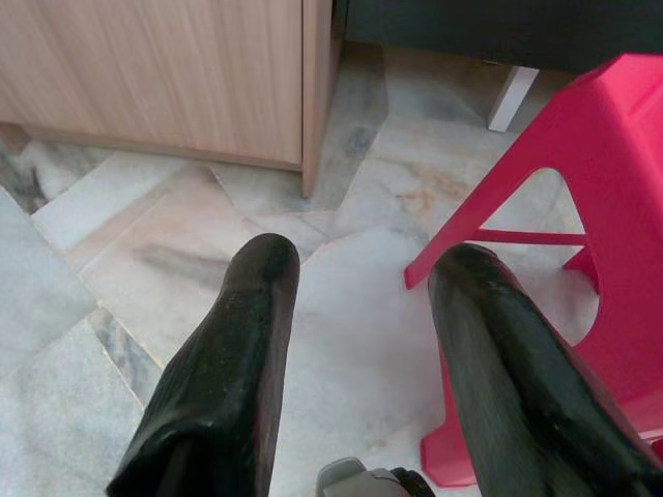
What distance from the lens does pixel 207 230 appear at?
2.404 ft

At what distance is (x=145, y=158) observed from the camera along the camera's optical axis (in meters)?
0.802

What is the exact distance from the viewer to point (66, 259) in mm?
687

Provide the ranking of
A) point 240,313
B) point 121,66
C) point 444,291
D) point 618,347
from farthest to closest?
point 121,66
point 618,347
point 444,291
point 240,313

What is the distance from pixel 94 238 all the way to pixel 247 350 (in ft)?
2.496

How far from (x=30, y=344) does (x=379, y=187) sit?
627mm

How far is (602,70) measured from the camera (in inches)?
12.83

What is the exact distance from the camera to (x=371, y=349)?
25.44 inches

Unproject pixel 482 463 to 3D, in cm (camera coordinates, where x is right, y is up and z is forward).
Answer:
(2.7, -4.0, 7.6)

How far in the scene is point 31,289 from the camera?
658 mm

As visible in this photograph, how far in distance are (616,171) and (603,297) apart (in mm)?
87

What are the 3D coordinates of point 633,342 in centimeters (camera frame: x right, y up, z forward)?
(18.4, -5.9, 25.8)

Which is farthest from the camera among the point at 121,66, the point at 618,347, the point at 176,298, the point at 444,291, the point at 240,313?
the point at 176,298

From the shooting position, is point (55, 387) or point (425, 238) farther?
point (425, 238)

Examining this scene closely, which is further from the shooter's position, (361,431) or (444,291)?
(361,431)

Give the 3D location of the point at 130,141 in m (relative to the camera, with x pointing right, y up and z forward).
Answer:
(-0.354, 0.181, 0.718)

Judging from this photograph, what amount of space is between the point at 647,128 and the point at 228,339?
33.8cm

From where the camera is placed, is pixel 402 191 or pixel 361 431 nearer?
pixel 361 431

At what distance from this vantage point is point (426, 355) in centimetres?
64.8

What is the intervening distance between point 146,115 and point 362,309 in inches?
18.01

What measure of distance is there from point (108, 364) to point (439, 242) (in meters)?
0.512

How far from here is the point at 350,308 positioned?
678mm

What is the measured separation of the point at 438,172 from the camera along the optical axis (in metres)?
0.843
